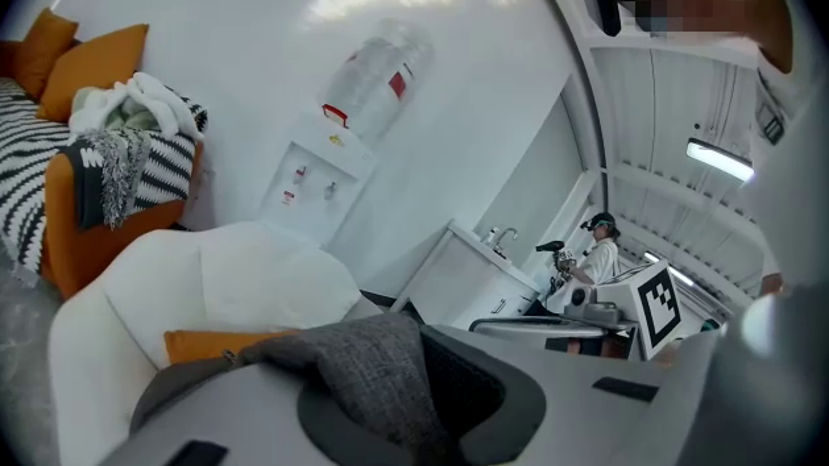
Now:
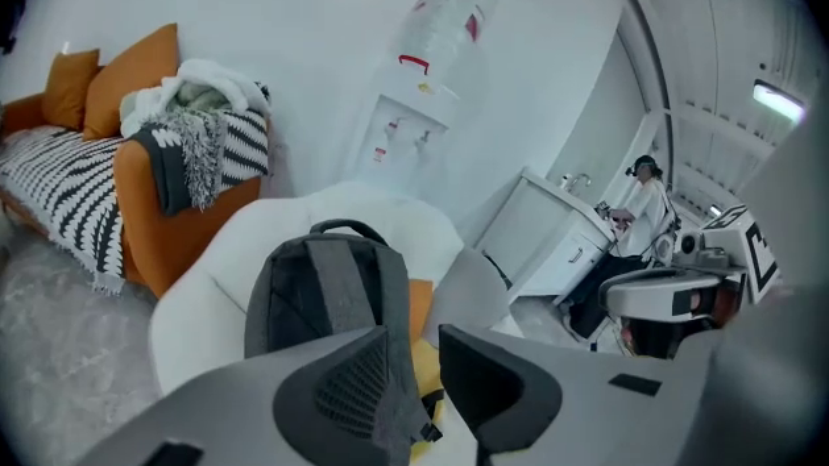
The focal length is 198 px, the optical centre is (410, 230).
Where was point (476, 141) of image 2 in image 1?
[402, 192]
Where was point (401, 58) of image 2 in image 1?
[324, 107]
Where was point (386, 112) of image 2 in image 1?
[298, 158]
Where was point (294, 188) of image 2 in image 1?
[214, 214]
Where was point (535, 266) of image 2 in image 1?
[454, 316]
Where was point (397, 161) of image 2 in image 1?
[305, 206]
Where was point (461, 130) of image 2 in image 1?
[387, 180]
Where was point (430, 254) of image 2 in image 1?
[325, 304]
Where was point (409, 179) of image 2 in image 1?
[316, 225]
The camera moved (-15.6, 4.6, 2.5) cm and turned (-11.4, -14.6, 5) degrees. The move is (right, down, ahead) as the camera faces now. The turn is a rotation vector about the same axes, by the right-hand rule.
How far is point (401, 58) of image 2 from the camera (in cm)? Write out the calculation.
Match in image 1: (324, 107)
Lens distortion: too large to triangulate
Depth ≈ 52.3 cm
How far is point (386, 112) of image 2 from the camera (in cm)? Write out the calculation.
Match in image 1: (298, 158)
Lens distortion: too large to triangulate
Depth ≈ 53.4 cm
